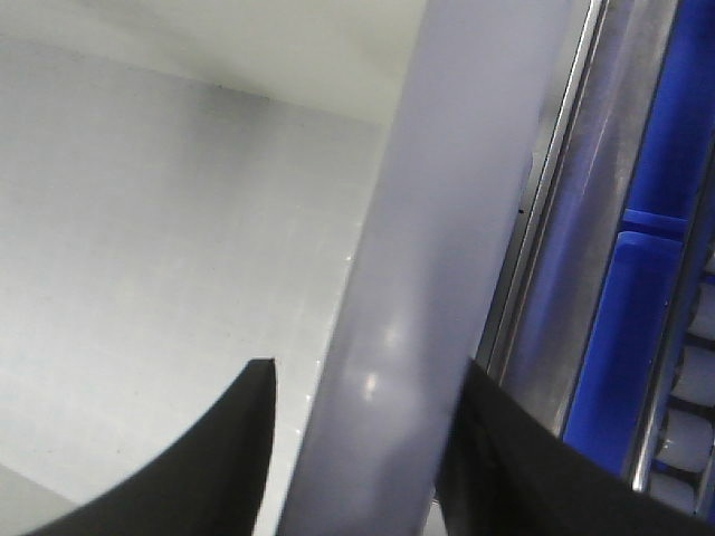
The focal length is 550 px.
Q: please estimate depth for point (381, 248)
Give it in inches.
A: 3.0 in.
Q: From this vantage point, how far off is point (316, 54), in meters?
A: 0.192 m.
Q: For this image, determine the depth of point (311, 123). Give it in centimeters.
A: 28.7 cm.
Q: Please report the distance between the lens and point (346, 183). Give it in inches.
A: 11.1 in.
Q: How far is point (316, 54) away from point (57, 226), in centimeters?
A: 21.6 cm.
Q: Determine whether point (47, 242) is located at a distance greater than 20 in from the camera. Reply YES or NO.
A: NO.
